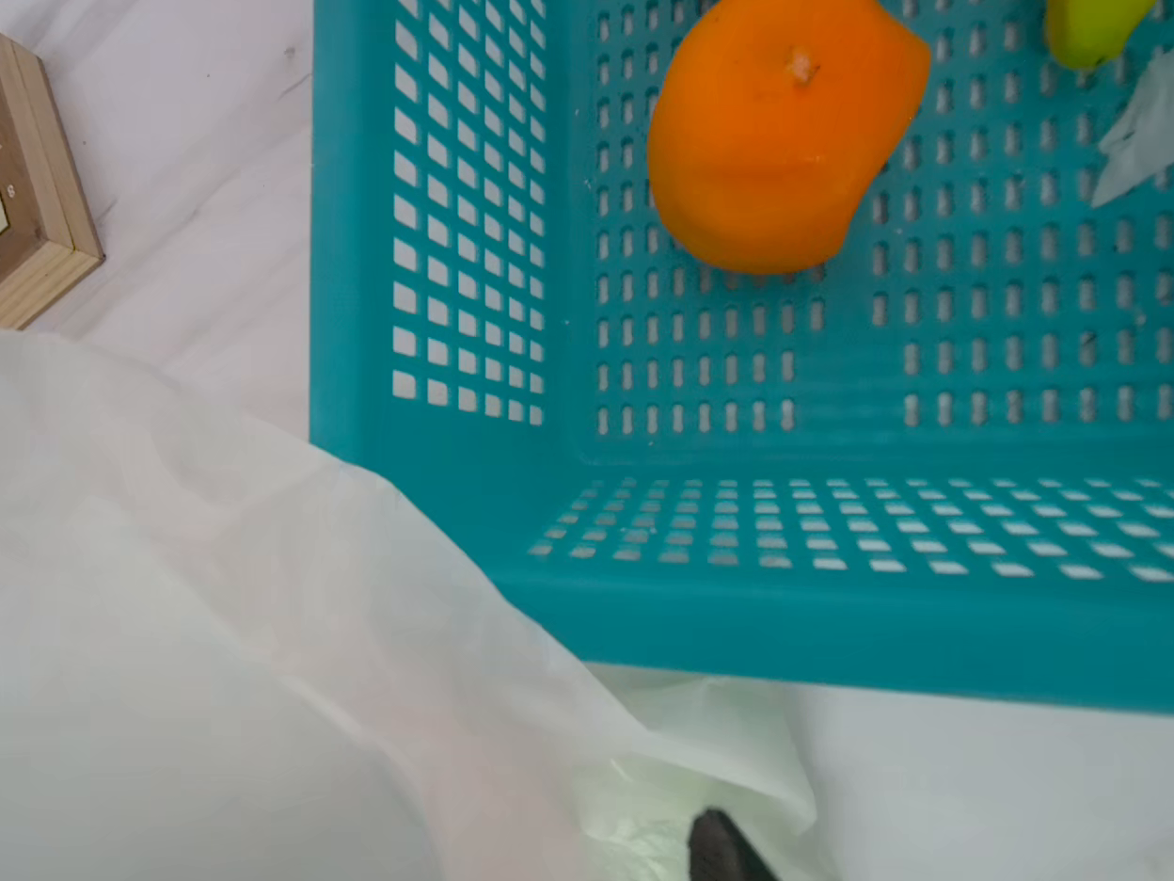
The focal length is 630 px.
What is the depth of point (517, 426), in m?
0.210
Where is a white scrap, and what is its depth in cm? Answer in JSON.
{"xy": [1150, 123], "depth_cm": 17.4}
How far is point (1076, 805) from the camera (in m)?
0.186
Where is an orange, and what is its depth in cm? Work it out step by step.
Position in the image: (783, 119)
Edge pixels: (666, 76), (902, 137)
Span in pixels = √((902 - 666)² + (137 - 76)²) = 244 px
Physical span ≈ 6.5 cm
Distance from the camera = focal length × physical span / span in pixels = 630 × 6.5 / 244 = 16.8 cm
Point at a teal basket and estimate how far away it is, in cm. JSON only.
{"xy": [451, 246], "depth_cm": 18.0}
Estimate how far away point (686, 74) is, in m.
0.173
